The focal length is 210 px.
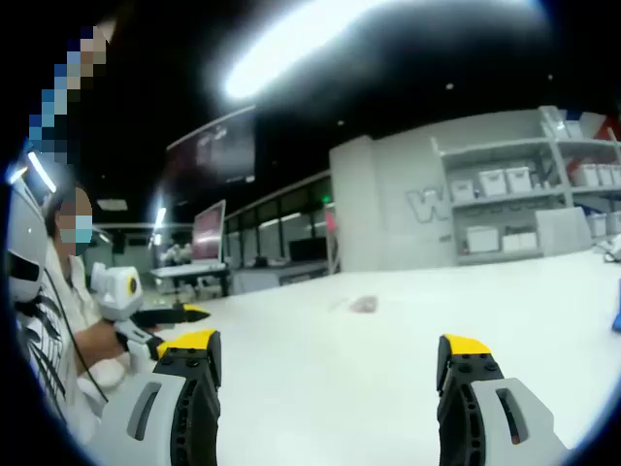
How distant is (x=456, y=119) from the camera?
2415mm

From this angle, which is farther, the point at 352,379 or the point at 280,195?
the point at 280,195

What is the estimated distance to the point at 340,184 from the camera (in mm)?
3385

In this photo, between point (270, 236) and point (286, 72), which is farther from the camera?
point (270, 236)

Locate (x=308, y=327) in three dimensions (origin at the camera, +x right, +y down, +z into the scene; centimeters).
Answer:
(-3.0, 17.7, 39.2)

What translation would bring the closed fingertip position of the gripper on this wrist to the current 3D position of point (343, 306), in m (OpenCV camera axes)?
(0.044, 0.123, 0.411)

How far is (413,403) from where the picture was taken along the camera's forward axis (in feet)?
0.426

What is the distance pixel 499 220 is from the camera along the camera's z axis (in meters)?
2.123

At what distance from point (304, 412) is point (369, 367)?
106 millimetres

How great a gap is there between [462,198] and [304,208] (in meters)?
3.004

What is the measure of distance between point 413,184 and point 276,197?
3018 millimetres

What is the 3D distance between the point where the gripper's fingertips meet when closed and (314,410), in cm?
10.5

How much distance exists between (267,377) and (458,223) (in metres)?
3.087

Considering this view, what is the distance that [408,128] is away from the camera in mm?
2927

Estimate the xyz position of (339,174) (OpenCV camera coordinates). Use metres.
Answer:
(0.284, -1.149, 3.407)

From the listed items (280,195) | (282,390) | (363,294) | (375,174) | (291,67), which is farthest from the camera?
(280,195)

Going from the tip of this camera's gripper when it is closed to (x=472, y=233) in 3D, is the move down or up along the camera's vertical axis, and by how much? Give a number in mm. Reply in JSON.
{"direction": "up", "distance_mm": 148}

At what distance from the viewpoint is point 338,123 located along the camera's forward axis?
3012mm

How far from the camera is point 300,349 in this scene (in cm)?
28.8

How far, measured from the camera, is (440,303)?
1.383ft

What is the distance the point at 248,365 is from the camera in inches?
9.17

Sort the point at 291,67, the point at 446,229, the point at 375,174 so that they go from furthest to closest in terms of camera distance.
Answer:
the point at 375,174
the point at 446,229
the point at 291,67

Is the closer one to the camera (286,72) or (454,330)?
(454,330)

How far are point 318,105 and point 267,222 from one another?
290.1 centimetres

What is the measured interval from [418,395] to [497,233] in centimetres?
269.9

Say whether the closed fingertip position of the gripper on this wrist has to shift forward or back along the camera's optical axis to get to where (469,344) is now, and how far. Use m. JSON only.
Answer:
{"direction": "back", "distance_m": 0.049}

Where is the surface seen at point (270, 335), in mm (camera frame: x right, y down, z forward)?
(-100, 180, 354)
